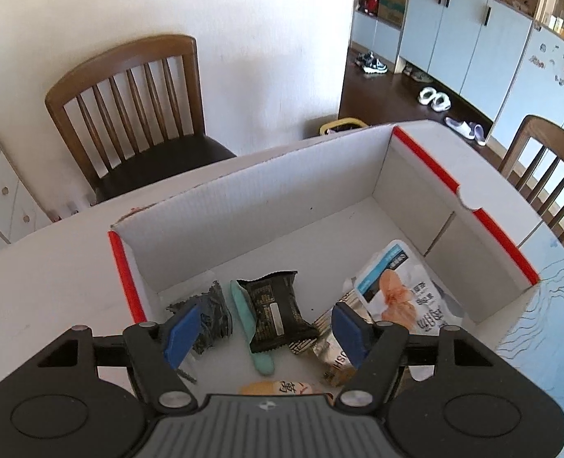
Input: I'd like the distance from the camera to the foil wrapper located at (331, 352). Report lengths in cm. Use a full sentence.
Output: The camera is separated from the foil wrapper located at (331, 352) by 21.8 cm.
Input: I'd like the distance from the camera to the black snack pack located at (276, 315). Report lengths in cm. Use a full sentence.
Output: The camera is separated from the black snack pack located at (276, 315) by 24.5 cm.
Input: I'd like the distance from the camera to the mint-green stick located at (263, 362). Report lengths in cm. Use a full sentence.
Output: The camera is separated from the mint-green stick located at (263, 362) by 24.4 cm.
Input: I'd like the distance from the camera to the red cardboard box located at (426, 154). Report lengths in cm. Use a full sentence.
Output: The camera is separated from the red cardboard box located at (426, 154) by 26.4 cm.
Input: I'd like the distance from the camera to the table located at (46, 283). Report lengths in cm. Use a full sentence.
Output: The camera is separated from the table located at (46, 283) by 27.9 cm.
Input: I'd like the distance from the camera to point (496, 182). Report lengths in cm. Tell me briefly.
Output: The camera is separated from point (496, 182) by 41.0 cm.
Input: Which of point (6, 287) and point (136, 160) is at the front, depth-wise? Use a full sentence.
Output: When point (6, 287) and point (136, 160) are compared by distance to the camera, the closer is point (6, 287).
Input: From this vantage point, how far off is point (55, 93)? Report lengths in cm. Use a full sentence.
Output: Relative to the camera, point (55, 93) sits at a depth of 56.4 cm.
